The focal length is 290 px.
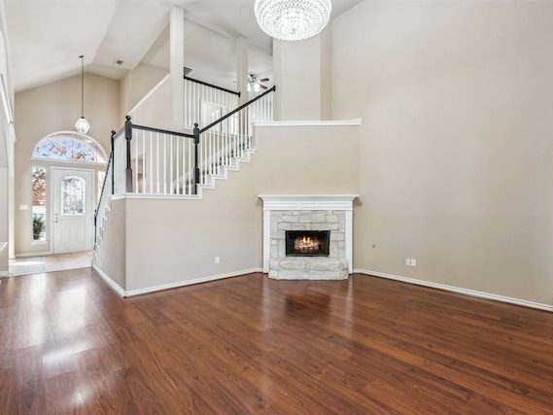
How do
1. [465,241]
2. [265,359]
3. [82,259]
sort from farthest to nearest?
[82,259] → [465,241] → [265,359]

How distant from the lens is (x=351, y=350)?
249 cm

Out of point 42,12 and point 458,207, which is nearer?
point 458,207

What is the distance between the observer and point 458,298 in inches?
150

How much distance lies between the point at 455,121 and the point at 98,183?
30.1ft

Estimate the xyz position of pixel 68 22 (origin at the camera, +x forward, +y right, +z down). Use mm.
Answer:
(5377, -3730, -3322)

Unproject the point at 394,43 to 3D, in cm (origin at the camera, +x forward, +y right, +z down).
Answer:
(479, 198, -275)

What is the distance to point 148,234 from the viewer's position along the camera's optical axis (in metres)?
4.30

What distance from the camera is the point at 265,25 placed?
3.56 metres

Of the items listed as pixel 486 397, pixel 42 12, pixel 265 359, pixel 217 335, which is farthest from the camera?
pixel 42 12

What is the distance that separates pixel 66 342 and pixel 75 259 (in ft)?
17.6

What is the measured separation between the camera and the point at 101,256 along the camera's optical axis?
547 cm

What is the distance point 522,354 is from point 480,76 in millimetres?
3403

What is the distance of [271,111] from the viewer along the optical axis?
6.16m

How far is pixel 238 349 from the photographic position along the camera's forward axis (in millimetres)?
2546

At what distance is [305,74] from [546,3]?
3.56 metres

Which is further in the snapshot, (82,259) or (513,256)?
(82,259)

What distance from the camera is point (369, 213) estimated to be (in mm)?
5194

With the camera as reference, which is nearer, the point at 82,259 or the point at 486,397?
the point at 486,397

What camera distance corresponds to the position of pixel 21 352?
2616mm

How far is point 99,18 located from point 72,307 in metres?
5.29

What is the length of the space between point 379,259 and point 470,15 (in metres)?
3.83

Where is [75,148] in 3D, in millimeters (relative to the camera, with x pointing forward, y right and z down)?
(8654, -5812, -1718)
